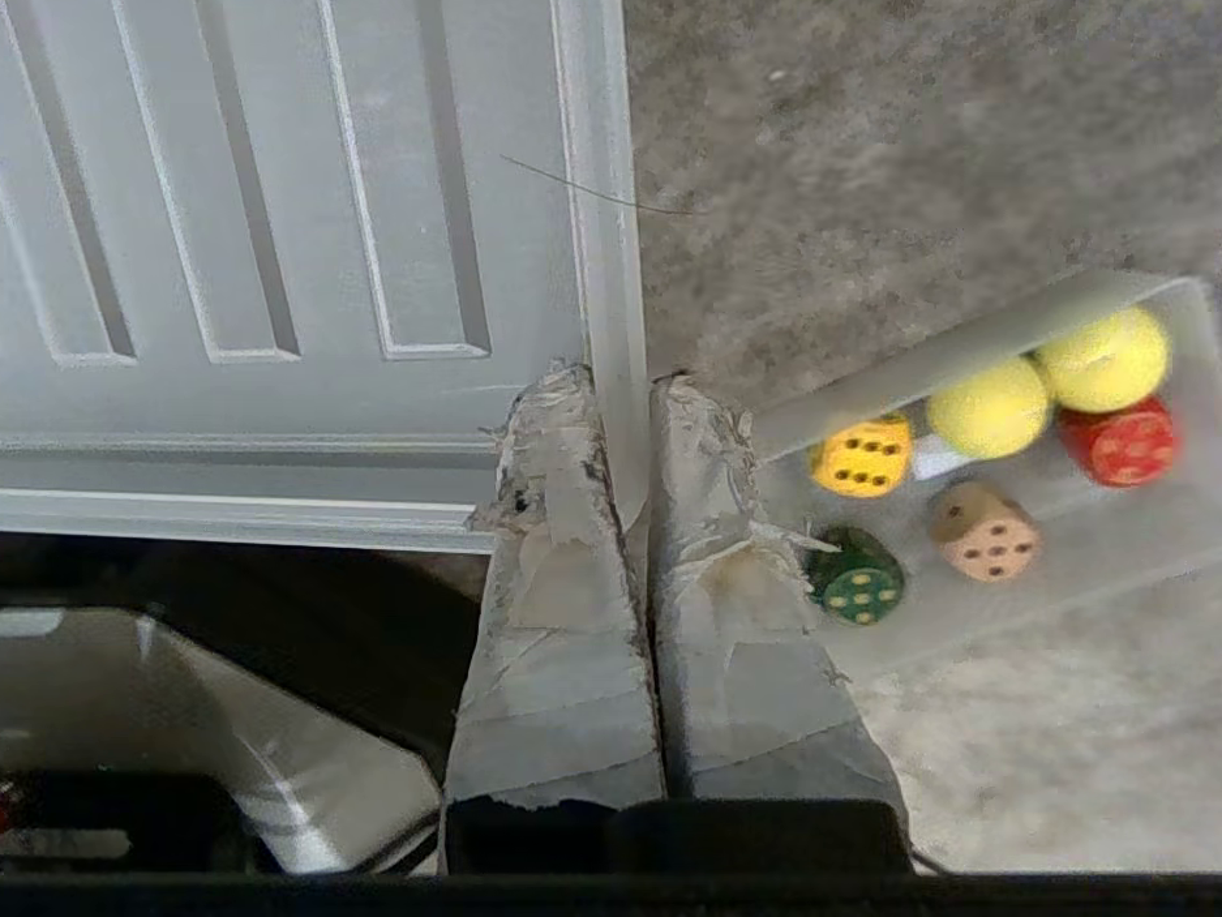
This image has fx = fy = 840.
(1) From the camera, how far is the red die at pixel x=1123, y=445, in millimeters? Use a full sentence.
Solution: Measured from the camera, the red die at pixel x=1123, y=445 is 500 mm away.
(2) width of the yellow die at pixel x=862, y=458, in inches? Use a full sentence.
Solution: The real-world width of the yellow die at pixel x=862, y=458 is close to 2.4 in.
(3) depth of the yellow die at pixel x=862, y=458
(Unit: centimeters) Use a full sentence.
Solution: In this image, the depth of the yellow die at pixel x=862, y=458 is roughly 51.7 cm.
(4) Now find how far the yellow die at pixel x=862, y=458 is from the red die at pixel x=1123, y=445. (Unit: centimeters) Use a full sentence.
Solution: The segment joining the red die at pixel x=1123, y=445 and the yellow die at pixel x=862, y=458 has a length of 15.3 cm.
